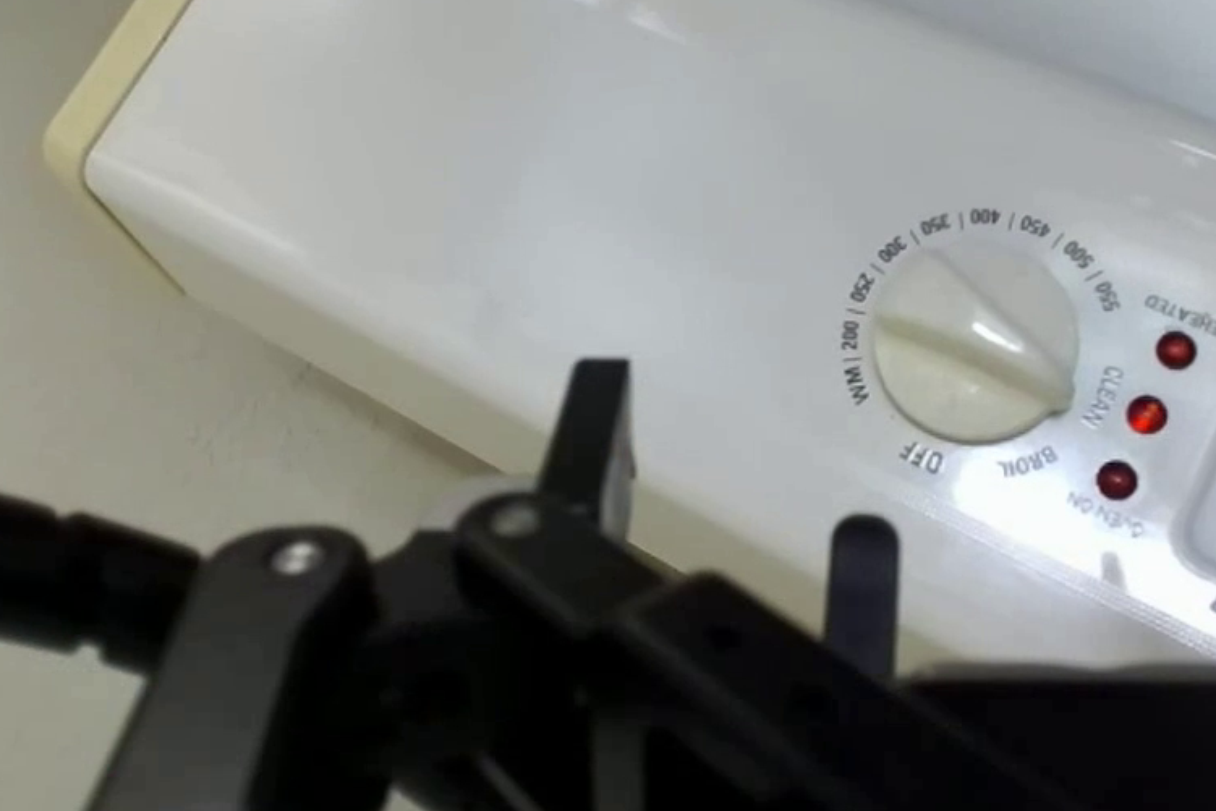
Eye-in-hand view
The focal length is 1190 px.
Before the grasp: does the white round knob fit within a 3 centimetres grip aperture? Yes or no?
Answer:
No.
